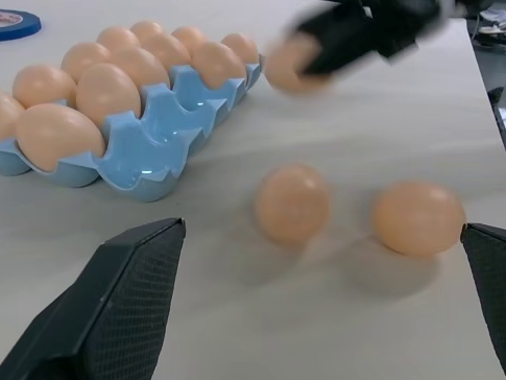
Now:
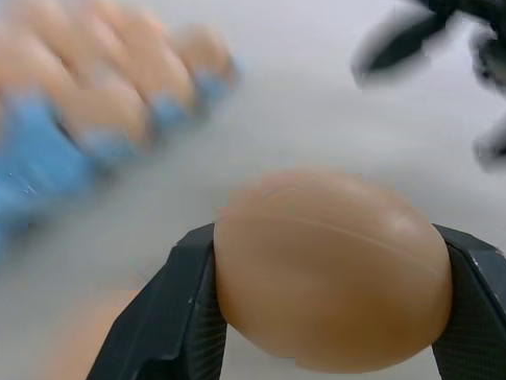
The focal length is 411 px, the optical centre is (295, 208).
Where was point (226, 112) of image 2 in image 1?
[272, 99]
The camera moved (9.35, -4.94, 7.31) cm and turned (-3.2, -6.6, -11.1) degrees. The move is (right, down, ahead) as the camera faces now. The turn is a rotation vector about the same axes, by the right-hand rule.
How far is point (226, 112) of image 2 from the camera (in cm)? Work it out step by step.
Match in image 1: (272, 99)
Lens distortion: small
With the camera's turn undone = (272, 99) rotated by (3.2, 6.6, 11.1) degrees = (343, 76)
Shift in x = 343 − 226 = 117 px
Pixels from centre = 343 − 295 = 48 px
Depth = (focal length × move right − pixels from centre × move ahead) ÷ shift = (411 × 9.35 − 48 × 7.31) ÷ 117 = (3842.85 − 350.88) ÷ 117 = 3491.97 ÷ 117 = 29.8 cm
